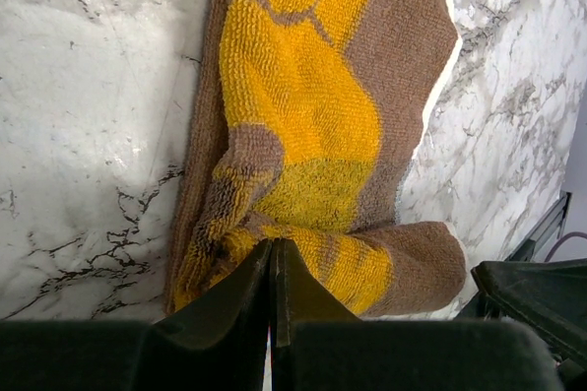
Query: distance from camera to the towel at (330,40) in inches? Roughly is fine. Reply in plain English.
Result: I'd say 6in.
Query: The towel at (330,40) sits on which side of the fingers, left or right? Reply in plain English.
Result: Right, as far as I can tell.
